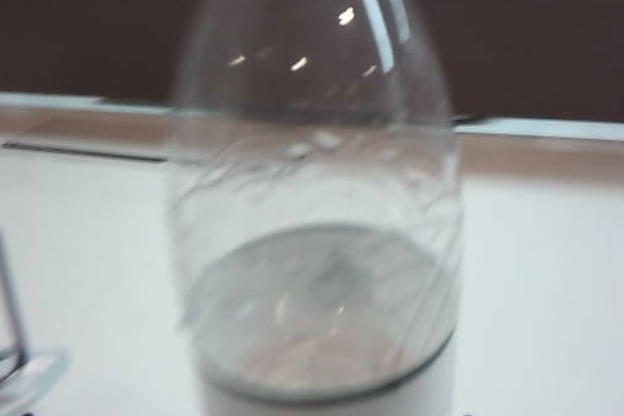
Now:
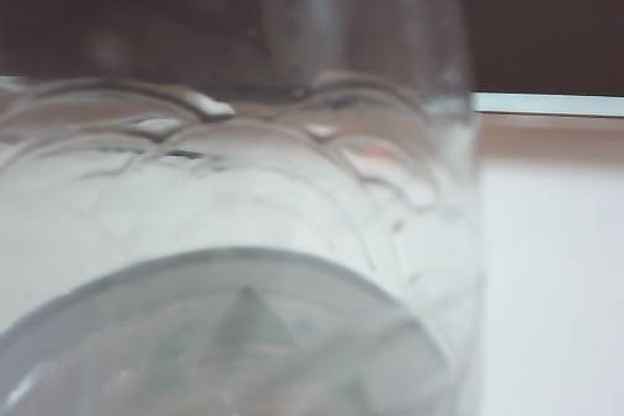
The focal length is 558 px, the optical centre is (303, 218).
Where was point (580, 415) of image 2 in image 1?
[577, 380]
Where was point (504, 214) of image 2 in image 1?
[526, 225]
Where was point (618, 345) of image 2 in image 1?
[614, 330]
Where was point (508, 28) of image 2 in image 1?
[536, 64]
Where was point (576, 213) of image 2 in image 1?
[590, 226]
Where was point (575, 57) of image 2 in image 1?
[596, 89]
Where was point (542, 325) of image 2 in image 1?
[552, 314]
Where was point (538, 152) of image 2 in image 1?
[562, 172]
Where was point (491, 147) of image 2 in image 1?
[520, 167]
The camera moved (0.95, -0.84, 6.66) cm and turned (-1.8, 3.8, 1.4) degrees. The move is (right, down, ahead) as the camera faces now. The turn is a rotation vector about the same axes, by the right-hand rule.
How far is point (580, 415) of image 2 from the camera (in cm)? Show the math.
In image 1: (577, 380)
Lens distortion: small
Corrected for the turn = (577, 380) rotated by (1.8, -3.8, -1.4) degrees = (534, 351)
Parallax in y = 351 - 415 = -64 px
Pixels from centre = 351 - 218 = 133 px
Depth = (focal length * move down - pixels from centre * move ahead) / parallax = (558 * (-0.84) - 133 * 6.66) / (-64) = (-468.72 - 885.78) / (-64) = -1354.5 / (-64) = 21.2 cm
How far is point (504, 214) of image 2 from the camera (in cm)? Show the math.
In image 1: (526, 225)
Lens distortion: small
Corrected for the turn = (526, 225) rotated by (1.8, -3.8, -1.4) degrees = (484, 203)
Parallax in x = 484 - 504 = -20 px
Pixels from centre = 484 - 303 = 181 px
Depth = (focal length * move right - pixels from centre * move ahead) / parallax = (558 * 0.95 - 181 * 6.66) / (-20) = (530.1 - 1205.46) / (-20) = -675.36 / (-20) = 33.8 cm
